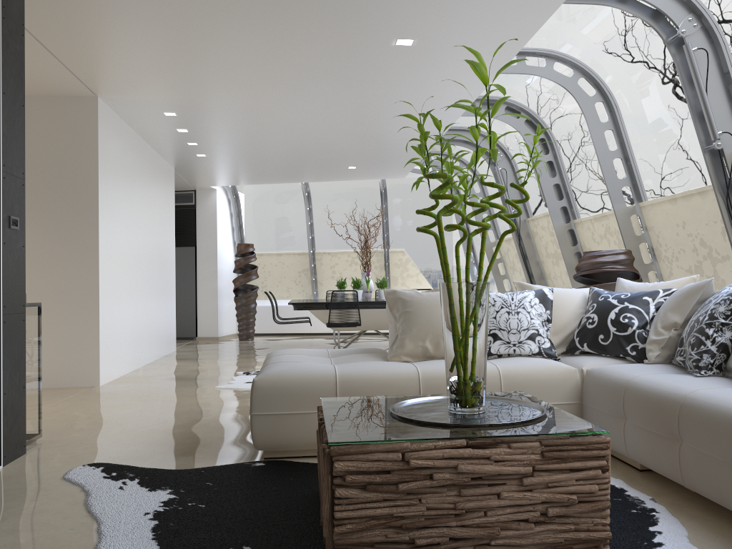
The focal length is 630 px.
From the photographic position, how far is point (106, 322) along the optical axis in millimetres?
6526

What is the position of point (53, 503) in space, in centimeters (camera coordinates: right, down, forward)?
(-137, 101, 279)

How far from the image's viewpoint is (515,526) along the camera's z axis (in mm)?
2101

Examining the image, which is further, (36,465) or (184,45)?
(184,45)

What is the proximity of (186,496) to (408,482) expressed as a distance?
48.6 inches

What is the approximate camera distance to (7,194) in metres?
3.48

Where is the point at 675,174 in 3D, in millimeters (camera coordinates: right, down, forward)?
(2794, -899, 5716)

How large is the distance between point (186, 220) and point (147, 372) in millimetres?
5467

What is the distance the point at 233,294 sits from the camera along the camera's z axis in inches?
512

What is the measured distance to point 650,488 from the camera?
113 inches

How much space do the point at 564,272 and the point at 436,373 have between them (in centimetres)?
560

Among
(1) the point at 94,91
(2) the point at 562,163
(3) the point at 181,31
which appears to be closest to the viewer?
(3) the point at 181,31

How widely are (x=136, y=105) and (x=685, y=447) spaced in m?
6.07

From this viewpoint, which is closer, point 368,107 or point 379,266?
point 368,107

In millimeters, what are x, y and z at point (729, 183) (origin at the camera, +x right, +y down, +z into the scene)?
(2715, -681, 4735)

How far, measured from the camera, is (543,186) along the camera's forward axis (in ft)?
25.8

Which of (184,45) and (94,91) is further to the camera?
(94,91)

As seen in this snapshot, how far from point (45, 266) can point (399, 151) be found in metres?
4.97

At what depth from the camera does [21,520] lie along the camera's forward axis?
2582mm

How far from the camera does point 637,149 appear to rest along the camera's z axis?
6.17m

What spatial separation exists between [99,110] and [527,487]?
5.85 meters

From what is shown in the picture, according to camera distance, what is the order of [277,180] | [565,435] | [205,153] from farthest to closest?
[277,180], [205,153], [565,435]

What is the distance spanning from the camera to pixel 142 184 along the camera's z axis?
8106 mm
